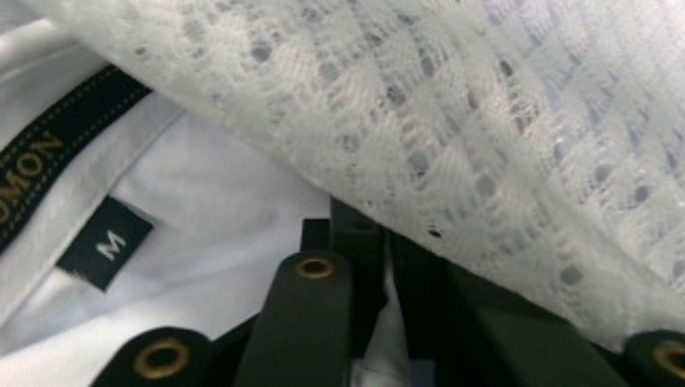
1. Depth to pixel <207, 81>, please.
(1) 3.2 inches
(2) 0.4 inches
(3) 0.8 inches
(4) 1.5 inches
1
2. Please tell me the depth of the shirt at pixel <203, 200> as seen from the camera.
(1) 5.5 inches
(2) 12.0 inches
1
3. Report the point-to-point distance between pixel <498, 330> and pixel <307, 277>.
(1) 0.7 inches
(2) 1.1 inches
2
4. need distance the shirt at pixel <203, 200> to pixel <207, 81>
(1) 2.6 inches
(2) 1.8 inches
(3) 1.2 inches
1
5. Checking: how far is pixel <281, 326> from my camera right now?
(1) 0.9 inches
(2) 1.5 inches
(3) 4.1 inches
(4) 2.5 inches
4
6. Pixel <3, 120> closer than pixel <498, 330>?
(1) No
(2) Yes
1
